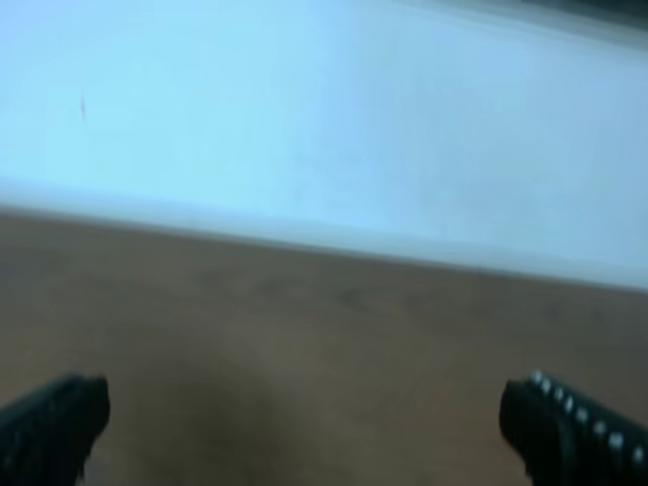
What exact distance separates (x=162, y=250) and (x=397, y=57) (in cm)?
38.5

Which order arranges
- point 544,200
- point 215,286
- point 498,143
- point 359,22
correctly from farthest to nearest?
point 544,200, point 498,143, point 215,286, point 359,22

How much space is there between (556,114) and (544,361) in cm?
33.2

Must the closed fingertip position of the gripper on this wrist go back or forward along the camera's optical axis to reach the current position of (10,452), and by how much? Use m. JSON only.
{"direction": "back", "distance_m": 0.028}

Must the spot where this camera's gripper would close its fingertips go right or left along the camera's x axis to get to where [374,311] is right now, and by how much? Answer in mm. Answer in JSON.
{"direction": "right", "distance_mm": 71}

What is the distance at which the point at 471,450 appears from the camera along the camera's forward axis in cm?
46.8

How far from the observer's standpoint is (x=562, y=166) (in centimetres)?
65.2

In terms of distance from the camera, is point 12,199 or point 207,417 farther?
point 12,199

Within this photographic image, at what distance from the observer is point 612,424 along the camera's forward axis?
7.1cm

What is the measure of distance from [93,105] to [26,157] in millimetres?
132

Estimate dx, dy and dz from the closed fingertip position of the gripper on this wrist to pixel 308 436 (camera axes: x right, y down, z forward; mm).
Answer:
(-11, 158, 339)

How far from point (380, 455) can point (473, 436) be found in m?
0.114

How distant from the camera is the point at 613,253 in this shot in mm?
776

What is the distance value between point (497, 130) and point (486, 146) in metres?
0.026

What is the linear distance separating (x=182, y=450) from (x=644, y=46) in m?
0.694

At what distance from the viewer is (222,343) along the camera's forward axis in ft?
1.611

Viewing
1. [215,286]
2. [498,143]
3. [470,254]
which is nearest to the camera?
[215,286]

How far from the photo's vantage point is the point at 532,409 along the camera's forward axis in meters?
0.091

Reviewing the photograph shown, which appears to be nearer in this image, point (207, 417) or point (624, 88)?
point (207, 417)

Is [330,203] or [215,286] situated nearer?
[215,286]

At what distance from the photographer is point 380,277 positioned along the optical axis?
0.642 m

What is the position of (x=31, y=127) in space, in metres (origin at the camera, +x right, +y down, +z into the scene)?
(-0.378, -0.150, 0.550)

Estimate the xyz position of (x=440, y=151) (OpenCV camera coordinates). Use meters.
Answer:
(0.163, -0.128, 0.620)

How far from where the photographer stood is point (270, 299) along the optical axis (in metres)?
0.558

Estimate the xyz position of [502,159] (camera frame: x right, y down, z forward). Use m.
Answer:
(0.256, -0.119, 0.637)

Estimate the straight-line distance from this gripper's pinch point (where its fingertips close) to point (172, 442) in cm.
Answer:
36.3

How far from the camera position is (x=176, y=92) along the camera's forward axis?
537 mm
